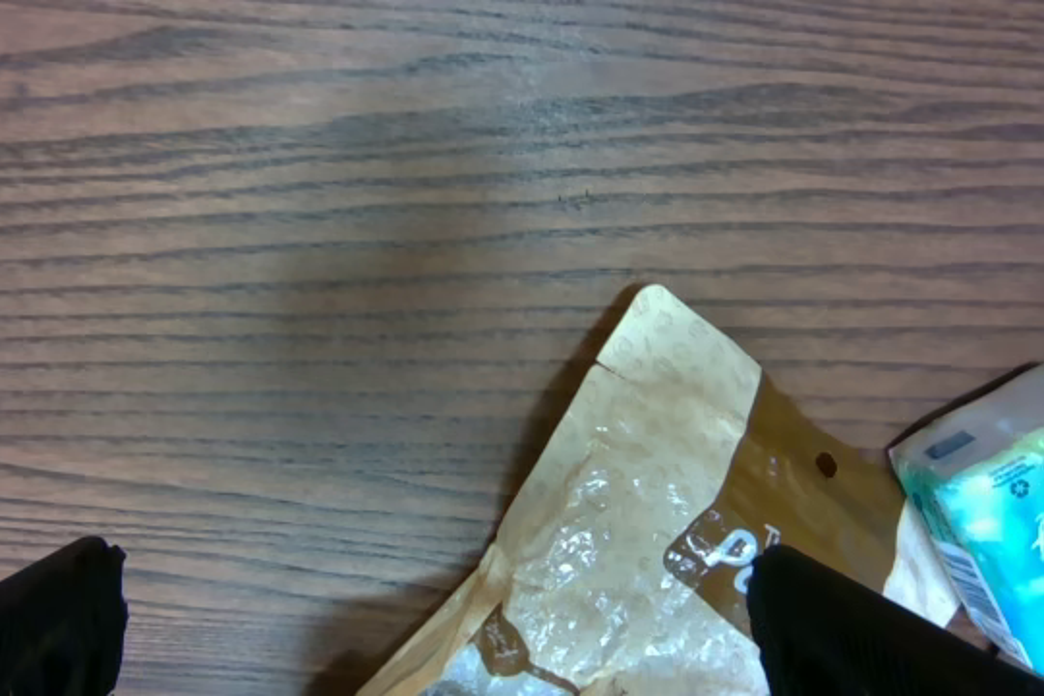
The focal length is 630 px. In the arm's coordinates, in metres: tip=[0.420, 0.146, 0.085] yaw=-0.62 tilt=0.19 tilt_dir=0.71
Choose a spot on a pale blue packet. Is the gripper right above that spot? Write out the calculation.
Pale blue packet: at (983, 463)
Spot straight below the gripper: (437, 390)
Error right in the picture ~ 0.144 m
Error up in the picture ~ -0.013 m
Picture right, in the arm's axes = (cos(yaw), sin(yaw)) = (cos(-0.62), sin(-0.62)) = (0.814, -0.581)
Picture up, in the arm's axes = (-sin(yaw), cos(yaw)) = (0.581, 0.814)
Move = error right * picture right + error up * picture up = 0.144 * (0.814, -0.581) + (-0.013) * (0.581, 0.814) = (0.110, -0.094) m
Goal = tip + move = (0.420, 0.146) + (0.110, -0.094) = (0.530, 0.052) m
Distance to move = sqrt(0.110**2 + (-0.094)**2) = 0.145 m
Lined up (within 0.02 m)? 0.145 >= 0.02, so no
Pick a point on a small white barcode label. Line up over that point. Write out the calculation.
Small white barcode label: at (973, 590)
Spot straight below the gripper: (437, 390)
Error right in the picture ~ 0.158 m
Error up in the picture ~ -0.057 m
Picture right, in the arm's axes = (cos(yaw), sin(yaw)) = (cos(-0.62), sin(-0.62)) = (0.814, -0.581)
Picture up, in the arm's axes = (-sin(yaw), cos(yaw)) = (0.581, 0.814)
Move = error right * picture right + error up * picture up = 0.158 * (0.814, -0.581) + (-0.057) * (0.581, 0.814) = (0.095, -0.138) m
Goal = tip + move = (0.420, 0.146) + (0.095, -0.138) = (0.515, 0.008) m
Distance to move = sqrt(0.095**2 + (-0.138)**2) = 0.168 m
Lined up already (within 0.02 m)? 0.168 >= 0.02, so no
